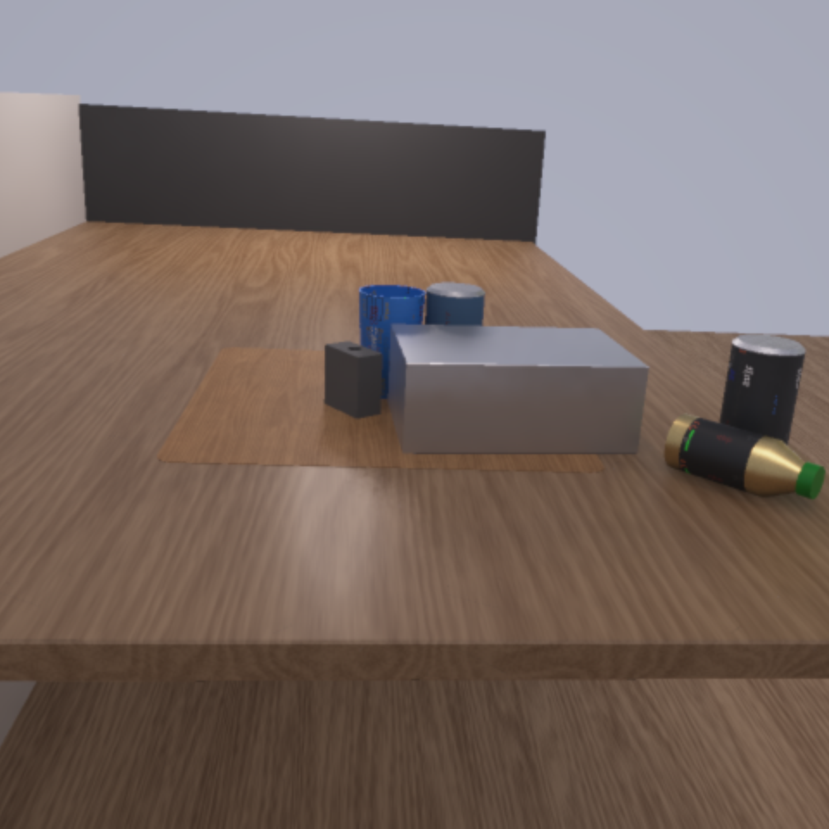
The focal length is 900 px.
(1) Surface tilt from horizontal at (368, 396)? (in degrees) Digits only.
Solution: 90
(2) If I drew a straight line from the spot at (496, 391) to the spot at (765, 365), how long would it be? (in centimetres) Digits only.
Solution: 24.7
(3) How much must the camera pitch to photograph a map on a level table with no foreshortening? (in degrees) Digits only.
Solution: 71
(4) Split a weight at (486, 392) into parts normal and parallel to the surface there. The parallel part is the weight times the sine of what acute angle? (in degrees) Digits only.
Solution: 90
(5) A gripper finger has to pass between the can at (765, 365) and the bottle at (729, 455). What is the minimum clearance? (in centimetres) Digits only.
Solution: 1.1
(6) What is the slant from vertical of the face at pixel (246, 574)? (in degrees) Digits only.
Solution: 90
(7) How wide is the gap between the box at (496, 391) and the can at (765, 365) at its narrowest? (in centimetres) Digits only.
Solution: 7.6
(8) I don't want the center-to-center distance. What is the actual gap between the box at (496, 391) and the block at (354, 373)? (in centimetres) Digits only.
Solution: 1.1
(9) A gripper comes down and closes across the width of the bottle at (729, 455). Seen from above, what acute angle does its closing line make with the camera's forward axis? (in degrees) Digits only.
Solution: 44
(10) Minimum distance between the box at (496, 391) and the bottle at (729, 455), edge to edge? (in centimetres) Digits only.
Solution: 4.1
